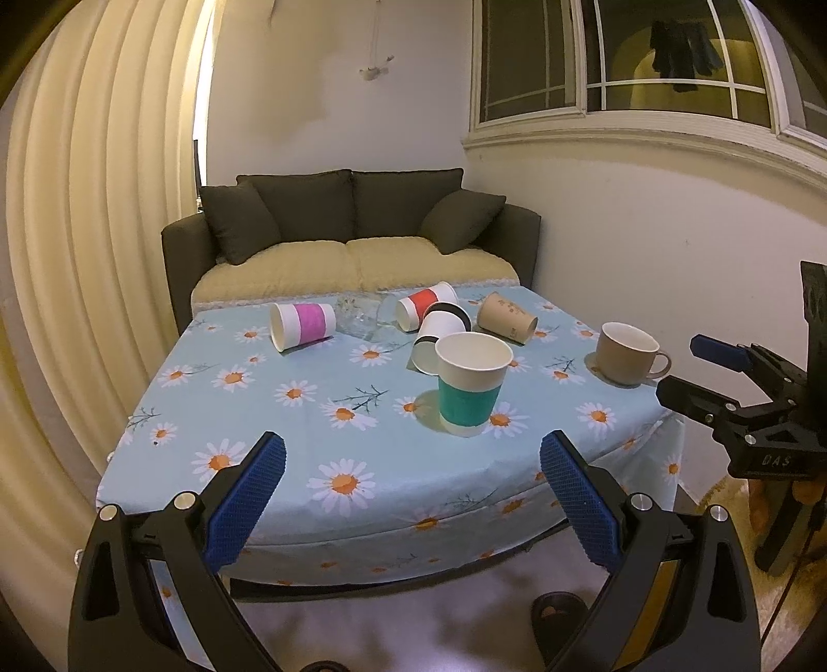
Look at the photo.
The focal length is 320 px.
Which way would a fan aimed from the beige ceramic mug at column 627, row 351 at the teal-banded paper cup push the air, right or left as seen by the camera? left
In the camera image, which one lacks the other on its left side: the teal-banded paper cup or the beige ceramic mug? the teal-banded paper cup
